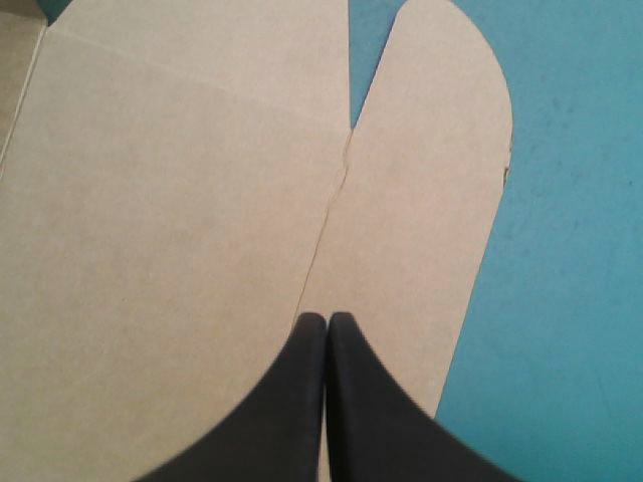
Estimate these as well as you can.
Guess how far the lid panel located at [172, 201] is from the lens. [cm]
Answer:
29.8
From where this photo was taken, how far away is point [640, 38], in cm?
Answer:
31.6
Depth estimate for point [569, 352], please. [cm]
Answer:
31.1
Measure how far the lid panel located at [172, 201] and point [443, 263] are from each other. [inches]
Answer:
6.7
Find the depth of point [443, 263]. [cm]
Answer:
30.7
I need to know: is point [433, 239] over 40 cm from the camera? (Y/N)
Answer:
N
